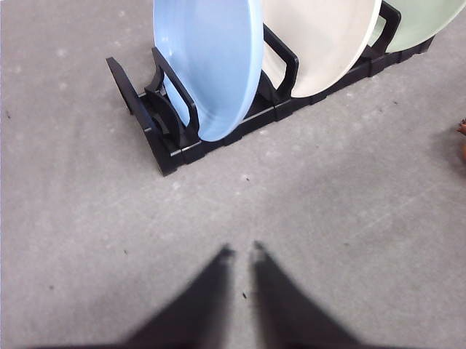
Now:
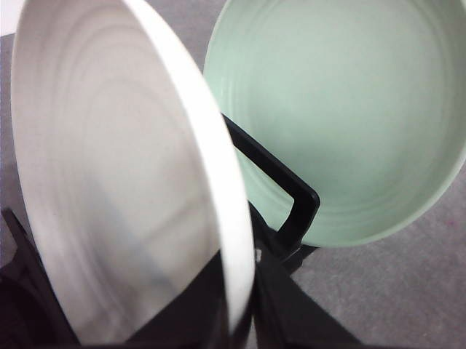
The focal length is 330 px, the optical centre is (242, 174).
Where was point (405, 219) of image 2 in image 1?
[445, 22]
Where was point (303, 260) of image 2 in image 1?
[383, 69]
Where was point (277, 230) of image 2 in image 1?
[370, 45]
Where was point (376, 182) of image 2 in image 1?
[432, 10]
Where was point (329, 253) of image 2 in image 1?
[399, 66]
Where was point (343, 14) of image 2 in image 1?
out of view
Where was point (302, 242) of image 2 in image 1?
[385, 50]
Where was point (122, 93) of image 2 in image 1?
out of view
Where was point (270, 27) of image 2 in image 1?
out of view
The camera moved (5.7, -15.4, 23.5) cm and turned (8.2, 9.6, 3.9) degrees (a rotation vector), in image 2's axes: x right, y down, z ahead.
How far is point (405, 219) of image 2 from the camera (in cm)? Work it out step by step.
Match in image 1: (445, 22)
Lens distortion: small
With the camera's turn undone = (445, 22) rotated by (-8.2, -9.6, -3.9) degrees = (360, 75)
Parallax in y = 75 − 219 = -144 px
Pixels from centre = 75 − 174 = -99 px
Depth = (focal length × move down − pixels from centre × move ahead) ÷ parallax = (330 × (-15.4) − (-99) × 23.5) ÷ (-144) = (-5082 − (-2326.5)) ÷ (-144) = -2755.5 ÷ (-144) = 19.1 cm
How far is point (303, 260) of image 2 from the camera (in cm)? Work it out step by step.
Match in image 1: (383, 69)
Lens distortion: small
With the camera's turn undone = (383, 69) rotated by (-8.2, -9.6, -3.9) degrees = (313, 116)
Parallax in y = 116 − 260 = -144 px
Pixels from centre = 116 − 174 = -58 px
Depth = (focal length × move down − pixels from centre × move ahead) ÷ parallax = (330 × (-15.4) − (-58) × 23.5) ÷ (-144) = (-5082 − (-1363)) ÷ (-144) = -3719 ÷ (-144) = 25.8 cm
